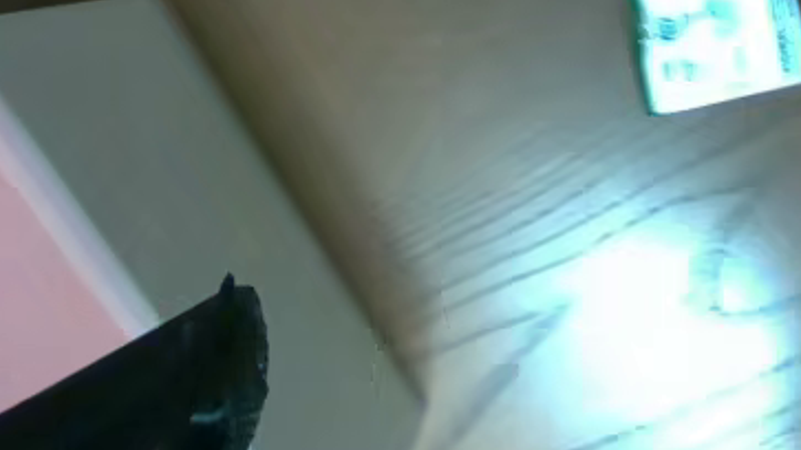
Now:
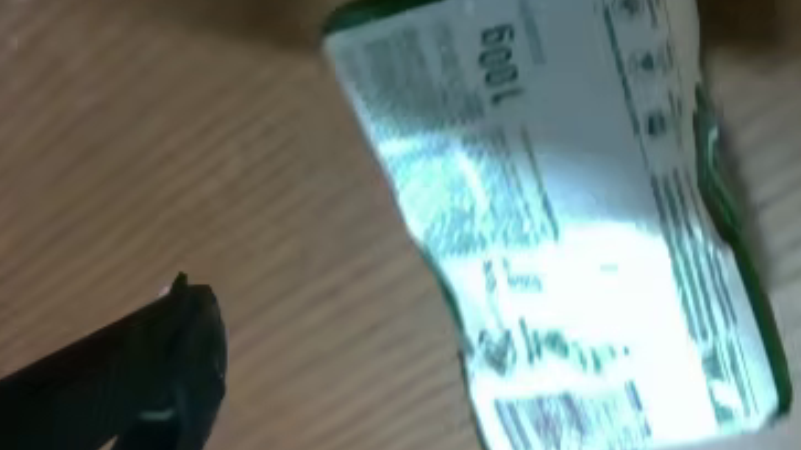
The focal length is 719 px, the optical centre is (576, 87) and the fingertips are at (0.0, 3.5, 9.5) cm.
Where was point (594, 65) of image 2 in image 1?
out of view
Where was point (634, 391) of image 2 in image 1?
[740, 53]
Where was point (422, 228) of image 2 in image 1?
out of view
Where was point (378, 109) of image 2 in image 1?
out of view
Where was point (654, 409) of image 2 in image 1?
[750, 64]
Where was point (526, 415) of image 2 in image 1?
[677, 71]
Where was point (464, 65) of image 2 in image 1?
out of view
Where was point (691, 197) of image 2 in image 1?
out of view
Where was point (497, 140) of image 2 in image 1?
out of view
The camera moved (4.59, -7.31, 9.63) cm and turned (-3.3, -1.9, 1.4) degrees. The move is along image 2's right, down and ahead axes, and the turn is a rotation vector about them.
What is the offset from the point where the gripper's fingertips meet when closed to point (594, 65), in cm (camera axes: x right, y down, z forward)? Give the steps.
Match in image 1: out of view, so can't triangulate
Depth by eye ≈ 10.2 cm
Right of the camera = (x − centre x) × depth ÷ focal length = (594 − 576) × 10.2 ÷ 719 = 0.3 cm
Down from the camera = (y − centre y) × depth ÷ focal length = (65 − 87) × 10.2 ÷ 719 = -0.3 cm
From the fingertips = (right, down, depth) − fingertips = (0.3, -0.3, 10.2) − (0.0, 3.5, 9.5) = (0.3, -3.8, 0.7) cm
Would the fingertips close on that exact spot? no
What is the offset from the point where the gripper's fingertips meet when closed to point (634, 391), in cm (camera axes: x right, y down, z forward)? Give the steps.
Match in image 1: (740, 53)
Lens distortion: small
Without the rotation = (740, 53) rotated by (3.3, 1.9, -1.4) degrees = (765, 7)
Disparity in y = 7 − 391 = -384 px
Pixels from centre = 7 − 87 = -80 px
Depth = (focal length × move down − pixels from centre × move ahead) ÷ disparity = (719 × (-7.31) − (-80) × 9.63) ÷ (-384) = (-5255.89 − (-770.4)) ÷ (-384) = -4485.49 ÷ (-384) = 11.7 cm
Right of the camera = (x − centre x) × depth ÷ focal length = (634 − 576) × 11.7 ÷ 719 = 0.9 cm
Down from the camera = (y − centre y) × depth ÷ focal length = (391 − 87) × 11.7 ÷ 719 = 4.9 cm
From the fingertips = (right, down, depth) − fingertips = (0.9, 4.9, 11.7) − (0.0, 3.5, 9.5) = (0.9, 1.4, 2.2) cm
Would the fingertips close on that exact spot? no
